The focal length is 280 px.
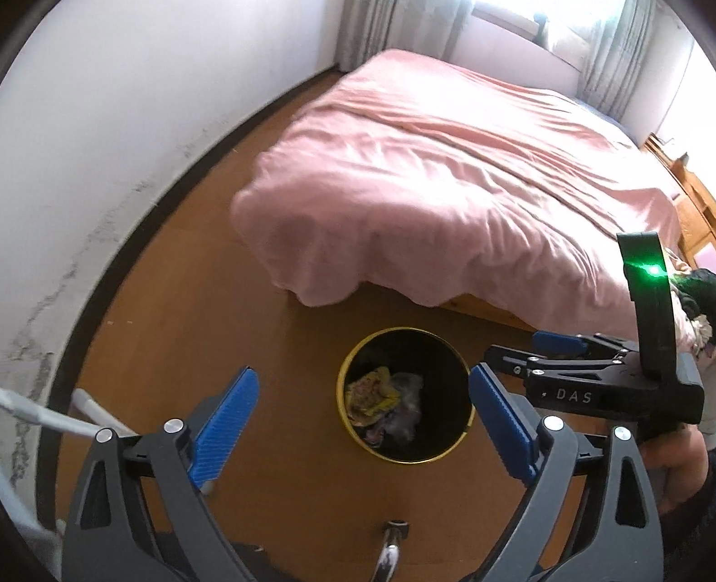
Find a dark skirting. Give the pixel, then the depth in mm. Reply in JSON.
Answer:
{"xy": [172, 199], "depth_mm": 869}

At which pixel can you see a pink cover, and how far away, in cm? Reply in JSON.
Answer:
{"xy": [450, 178], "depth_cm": 50.2}

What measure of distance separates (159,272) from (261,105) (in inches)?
43.60

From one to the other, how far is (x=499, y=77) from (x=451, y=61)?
18.36 inches

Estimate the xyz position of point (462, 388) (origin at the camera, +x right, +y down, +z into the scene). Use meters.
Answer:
(0.197, 0.186, 0.481)

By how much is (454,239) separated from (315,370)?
47.4 cm

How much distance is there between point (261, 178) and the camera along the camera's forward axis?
0.404 m

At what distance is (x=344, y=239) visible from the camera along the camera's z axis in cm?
39.9

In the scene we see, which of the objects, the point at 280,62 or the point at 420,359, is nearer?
the point at 420,359

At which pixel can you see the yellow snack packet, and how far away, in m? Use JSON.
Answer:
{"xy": [371, 396], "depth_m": 0.573}

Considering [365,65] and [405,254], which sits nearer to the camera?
[405,254]

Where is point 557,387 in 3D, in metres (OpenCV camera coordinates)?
(0.109, 0.053, 0.117)

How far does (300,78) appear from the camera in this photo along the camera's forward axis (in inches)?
60.13

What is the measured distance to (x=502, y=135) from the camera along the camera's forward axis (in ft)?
2.431

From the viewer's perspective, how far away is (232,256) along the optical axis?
0.827m

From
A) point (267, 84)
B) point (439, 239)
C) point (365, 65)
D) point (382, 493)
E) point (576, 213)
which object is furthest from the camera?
point (267, 84)

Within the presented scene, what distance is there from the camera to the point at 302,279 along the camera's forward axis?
0.475 meters

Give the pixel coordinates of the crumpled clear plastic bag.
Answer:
[407, 383]

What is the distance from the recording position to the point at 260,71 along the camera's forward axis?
106.5 cm

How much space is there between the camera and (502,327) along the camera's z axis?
33.04 inches

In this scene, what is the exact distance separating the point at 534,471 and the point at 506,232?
1.368 feet
